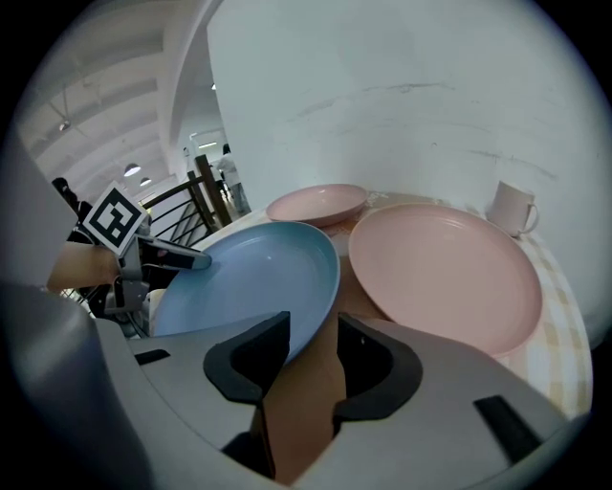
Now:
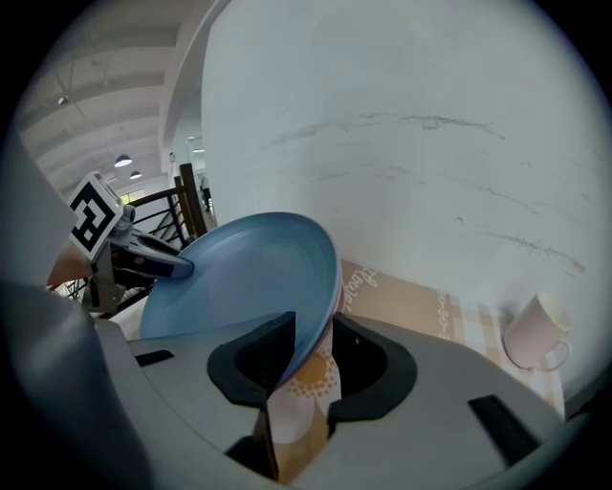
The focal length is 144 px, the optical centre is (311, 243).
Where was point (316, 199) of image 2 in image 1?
[336, 150]
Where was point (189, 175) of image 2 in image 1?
[205, 166]
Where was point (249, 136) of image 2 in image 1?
[275, 114]
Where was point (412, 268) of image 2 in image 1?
[410, 184]
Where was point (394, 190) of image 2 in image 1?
[388, 134]
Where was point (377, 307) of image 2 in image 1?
[389, 205]
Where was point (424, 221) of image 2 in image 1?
[410, 150]
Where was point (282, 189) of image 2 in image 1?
[309, 148]
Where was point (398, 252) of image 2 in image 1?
[398, 174]
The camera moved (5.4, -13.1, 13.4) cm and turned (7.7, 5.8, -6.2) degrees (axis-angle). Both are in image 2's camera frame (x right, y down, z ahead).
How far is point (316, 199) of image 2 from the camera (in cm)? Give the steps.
Match in image 1: (336, 150)
Lens distortion: too large to triangulate
Estimated depth ≈ 31.8 cm
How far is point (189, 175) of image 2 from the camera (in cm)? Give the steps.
Match in image 1: (205, 166)
Lens distortion: too large to triangulate
Estimated depth ≈ 132.3 cm
